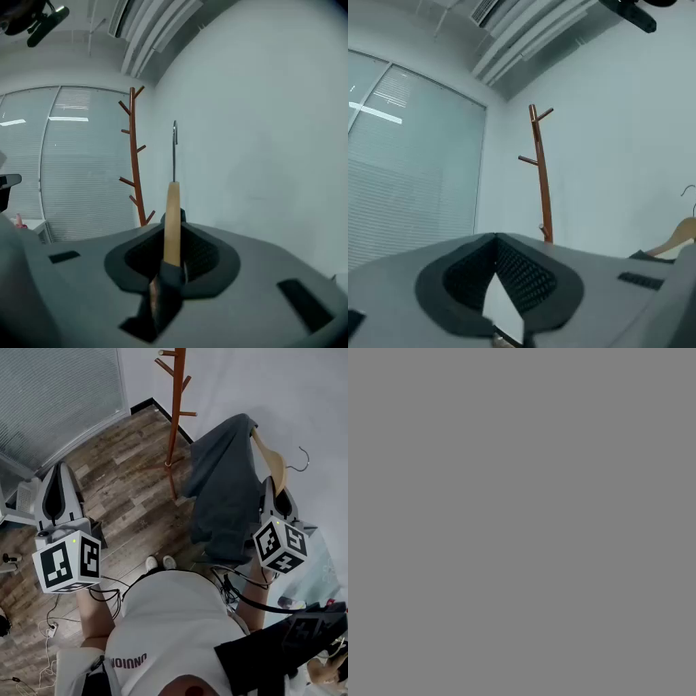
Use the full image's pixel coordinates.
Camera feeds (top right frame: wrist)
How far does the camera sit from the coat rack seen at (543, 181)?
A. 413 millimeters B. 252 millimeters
A
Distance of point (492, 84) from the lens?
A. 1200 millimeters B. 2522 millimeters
A
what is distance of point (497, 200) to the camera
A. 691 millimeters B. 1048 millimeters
B
